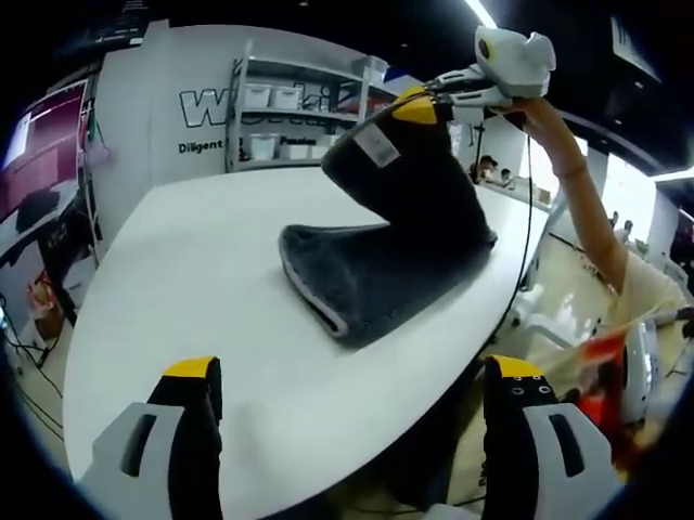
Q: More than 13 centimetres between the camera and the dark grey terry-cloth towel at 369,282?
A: Yes.
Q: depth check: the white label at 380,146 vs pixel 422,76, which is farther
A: pixel 422,76
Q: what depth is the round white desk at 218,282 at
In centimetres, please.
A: Depth: 22.8 centimetres.
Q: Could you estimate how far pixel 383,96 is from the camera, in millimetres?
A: It's 2843 millimetres away.
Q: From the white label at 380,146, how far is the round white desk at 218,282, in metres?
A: Close to 0.239 metres.
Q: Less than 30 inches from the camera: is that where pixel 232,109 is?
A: No.
